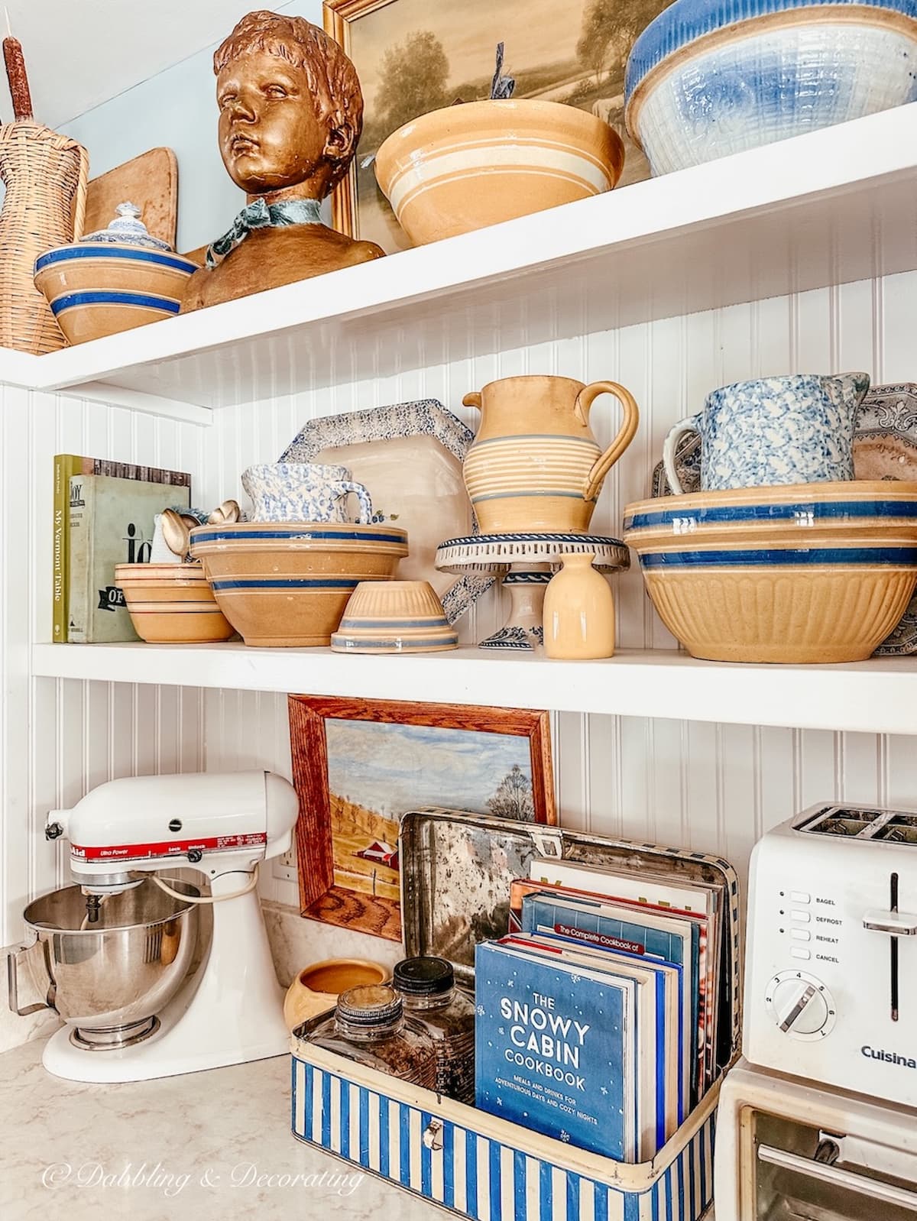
From this photo, how wide is the blue cookbook cover at (x=555, y=1049) in meters? Number only.
0.19

closer one? the blue and white spongeware pitcher at (x=774, y=432) / the terracotta bust of child
blue and white spongeware pitcher

The terracotta bust of child — real length in meters? Number only.
0.33

Checking: how far is the yellow ware bowl with white stripe at (x=494, y=165) from my camera right now in meters? Number only.
1.32

which one is more distant the white stand mixer or the blue cookbook cover at (x=555, y=1049)
white stand mixer

